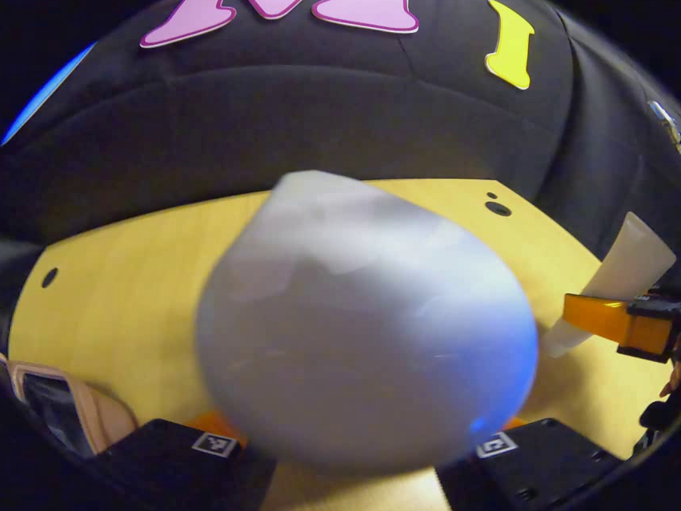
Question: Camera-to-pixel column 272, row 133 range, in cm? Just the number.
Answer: 32.5

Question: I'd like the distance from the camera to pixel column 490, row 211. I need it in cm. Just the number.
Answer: 42.6

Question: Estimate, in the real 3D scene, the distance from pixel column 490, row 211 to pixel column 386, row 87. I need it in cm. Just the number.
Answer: 31.4

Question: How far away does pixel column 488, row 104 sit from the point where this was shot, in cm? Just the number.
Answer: 35.8

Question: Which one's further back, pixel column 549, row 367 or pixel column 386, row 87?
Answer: pixel column 386, row 87

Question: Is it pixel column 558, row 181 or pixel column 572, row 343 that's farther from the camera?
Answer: pixel column 558, row 181

